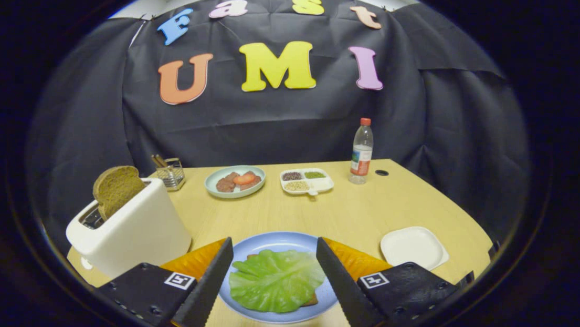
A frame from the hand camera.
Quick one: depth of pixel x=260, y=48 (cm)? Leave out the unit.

63.5

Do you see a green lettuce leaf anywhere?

Yes

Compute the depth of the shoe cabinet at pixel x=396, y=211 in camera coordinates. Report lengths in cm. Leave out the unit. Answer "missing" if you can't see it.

missing

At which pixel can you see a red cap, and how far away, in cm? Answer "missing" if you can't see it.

x=365, y=122, 46.5 cm

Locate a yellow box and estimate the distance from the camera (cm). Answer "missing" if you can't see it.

missing

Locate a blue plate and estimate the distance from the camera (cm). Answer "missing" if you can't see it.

x=275, y=241, 27.5 cm

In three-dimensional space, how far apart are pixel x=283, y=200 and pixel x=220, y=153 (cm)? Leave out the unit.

49.4

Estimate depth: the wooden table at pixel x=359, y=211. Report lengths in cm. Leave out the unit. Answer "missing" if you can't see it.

38.5

